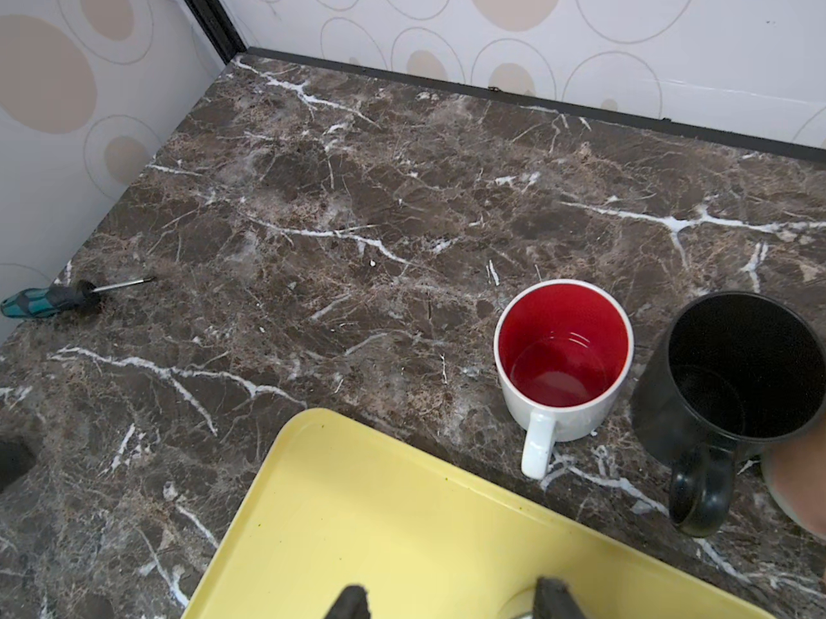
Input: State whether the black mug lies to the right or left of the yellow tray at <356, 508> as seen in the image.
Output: right
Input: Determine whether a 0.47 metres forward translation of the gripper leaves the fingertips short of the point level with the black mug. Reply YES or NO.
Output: NO.
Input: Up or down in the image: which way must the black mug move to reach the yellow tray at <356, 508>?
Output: down
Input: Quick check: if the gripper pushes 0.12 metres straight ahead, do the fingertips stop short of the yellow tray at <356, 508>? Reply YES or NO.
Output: YES.
